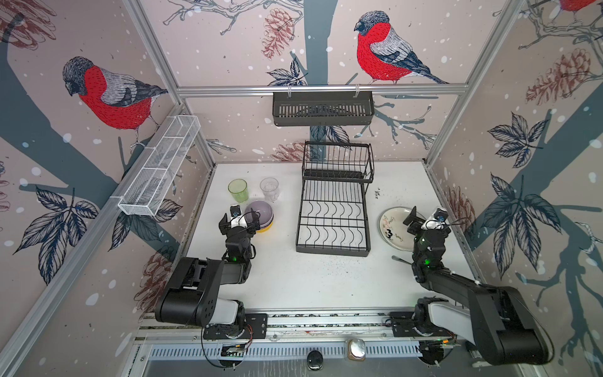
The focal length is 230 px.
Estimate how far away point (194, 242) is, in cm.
95.7
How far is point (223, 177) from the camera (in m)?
1.19
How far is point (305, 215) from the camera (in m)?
1.01
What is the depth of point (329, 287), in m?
0.85
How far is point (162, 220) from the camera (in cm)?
88.3
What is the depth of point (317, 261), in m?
0.89
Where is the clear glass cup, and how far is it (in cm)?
(269, 187), 109.1 cm
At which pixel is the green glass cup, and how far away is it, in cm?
(238, 188), 101.9 cm
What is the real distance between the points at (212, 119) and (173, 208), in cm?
43.7
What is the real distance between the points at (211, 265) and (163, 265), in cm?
54.4
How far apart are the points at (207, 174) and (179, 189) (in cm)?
26.3
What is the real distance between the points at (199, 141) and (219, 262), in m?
0.81
